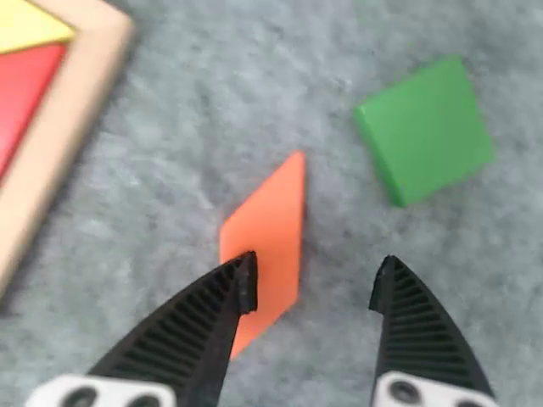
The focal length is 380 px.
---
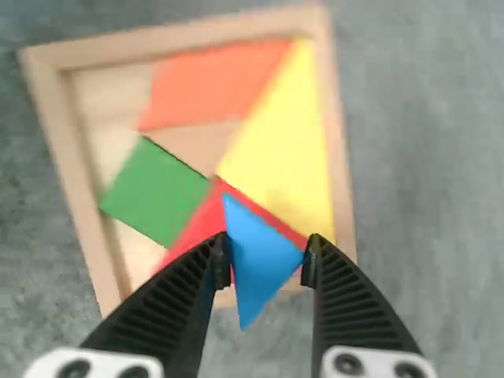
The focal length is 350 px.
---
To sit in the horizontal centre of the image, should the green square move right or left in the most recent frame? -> right
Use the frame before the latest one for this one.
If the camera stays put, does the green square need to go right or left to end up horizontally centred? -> left
